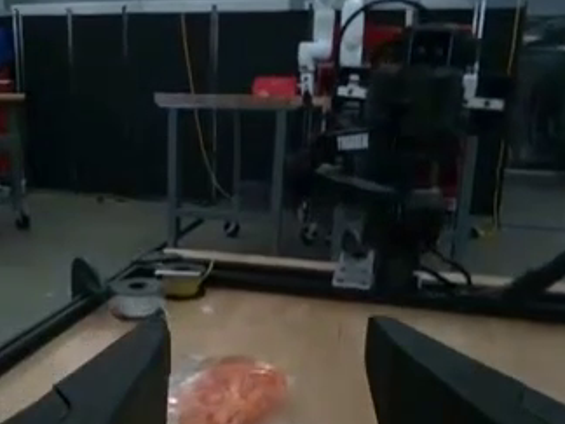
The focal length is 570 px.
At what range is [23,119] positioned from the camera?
473.0 centimetres

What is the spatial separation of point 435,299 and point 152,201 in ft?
14.34

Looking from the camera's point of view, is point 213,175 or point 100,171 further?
point 100,171

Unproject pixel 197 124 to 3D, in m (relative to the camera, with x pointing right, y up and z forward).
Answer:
(-0.640, 0.648, 4.221)

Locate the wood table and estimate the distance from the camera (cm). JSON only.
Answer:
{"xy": [551, 349], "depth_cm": 64.4}

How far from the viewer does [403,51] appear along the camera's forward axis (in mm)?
654

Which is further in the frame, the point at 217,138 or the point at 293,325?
the point at 217,138

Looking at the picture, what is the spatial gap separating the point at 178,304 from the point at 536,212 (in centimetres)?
443.2

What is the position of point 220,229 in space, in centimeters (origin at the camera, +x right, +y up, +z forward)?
(-43.1, -12.1, 385.2)

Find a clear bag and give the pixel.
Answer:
(185, 384)

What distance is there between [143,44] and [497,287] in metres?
4.31

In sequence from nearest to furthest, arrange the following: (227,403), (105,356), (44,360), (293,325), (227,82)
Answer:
1. (105,356)
2. (227,403)
3. (44,360)
4. (293,325)
5. (227,82)

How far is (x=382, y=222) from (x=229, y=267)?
0.787 feet

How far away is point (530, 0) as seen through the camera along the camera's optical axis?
5364 millimetres

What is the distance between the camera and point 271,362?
0.57m

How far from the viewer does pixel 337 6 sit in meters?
2.55

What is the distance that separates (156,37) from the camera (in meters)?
4.57

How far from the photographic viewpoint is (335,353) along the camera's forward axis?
0.60 m

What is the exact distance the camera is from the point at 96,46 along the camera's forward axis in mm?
4615
